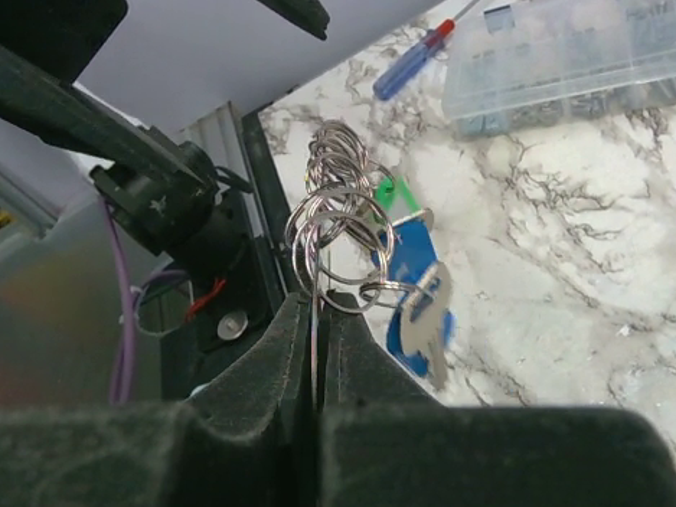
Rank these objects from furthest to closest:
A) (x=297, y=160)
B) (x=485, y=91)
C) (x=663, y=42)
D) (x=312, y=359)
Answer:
(x=297, y=160) > (x=485, y=91) > (x=663, y=42) > (x=312, y=359)

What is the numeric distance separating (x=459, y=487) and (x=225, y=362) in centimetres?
46.2

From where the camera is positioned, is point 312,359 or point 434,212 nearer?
point 312,359

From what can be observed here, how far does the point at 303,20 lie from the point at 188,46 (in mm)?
584

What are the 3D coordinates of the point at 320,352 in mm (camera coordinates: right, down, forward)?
(-3, 18, 102)

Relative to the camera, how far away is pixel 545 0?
523 mm

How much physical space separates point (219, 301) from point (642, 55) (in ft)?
1.327

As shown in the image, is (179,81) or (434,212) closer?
(434,212)

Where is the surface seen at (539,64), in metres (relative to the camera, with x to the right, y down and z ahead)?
(0.174, -0.164, 0.476)

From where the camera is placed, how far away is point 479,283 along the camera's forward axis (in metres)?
0.412

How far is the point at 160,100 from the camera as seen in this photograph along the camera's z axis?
73.2 centimetres

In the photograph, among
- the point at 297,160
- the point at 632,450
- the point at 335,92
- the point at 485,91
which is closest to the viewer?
the point at 632,450

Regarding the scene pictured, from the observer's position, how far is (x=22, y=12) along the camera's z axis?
0.607ft

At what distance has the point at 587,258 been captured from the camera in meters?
0.384

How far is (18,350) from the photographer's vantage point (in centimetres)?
62.4

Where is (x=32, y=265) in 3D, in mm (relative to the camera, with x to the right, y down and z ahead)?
(-390, 15, 727)

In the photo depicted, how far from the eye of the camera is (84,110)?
0.526 ft

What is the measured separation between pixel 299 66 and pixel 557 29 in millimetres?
359

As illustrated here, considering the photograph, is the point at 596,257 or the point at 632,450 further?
the point at 596,257

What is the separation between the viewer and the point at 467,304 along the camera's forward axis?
405mm

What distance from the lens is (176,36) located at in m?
0.683

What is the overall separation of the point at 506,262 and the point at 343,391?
1.154 feet

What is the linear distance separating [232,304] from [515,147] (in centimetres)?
28.1
